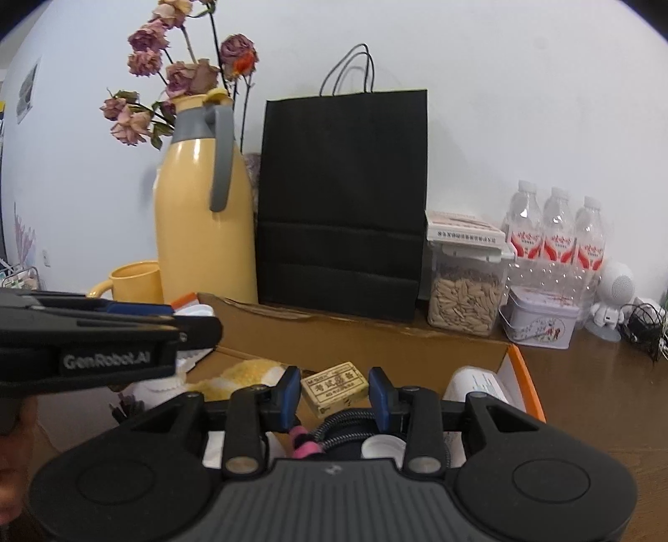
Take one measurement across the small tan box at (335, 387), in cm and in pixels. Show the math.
Actual span ≈ 2.1 cm
Edges: (327, 368), (344, 408)
Span in the image = sqrt((344 - 327)^2 + (408 - 368)^2) = 43 px
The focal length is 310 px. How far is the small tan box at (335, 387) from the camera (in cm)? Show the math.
Distance = focal length * actual span / span in the image = 310 * 2.1 / 43 = 15.1 cm
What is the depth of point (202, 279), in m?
0.359
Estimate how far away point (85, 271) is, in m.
0.872
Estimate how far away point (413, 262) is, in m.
0.409
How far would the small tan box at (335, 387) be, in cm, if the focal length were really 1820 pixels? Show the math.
Distance = focal length * actual span / span in the image = 1820 * 2.1 / 43 = 88.9 cm
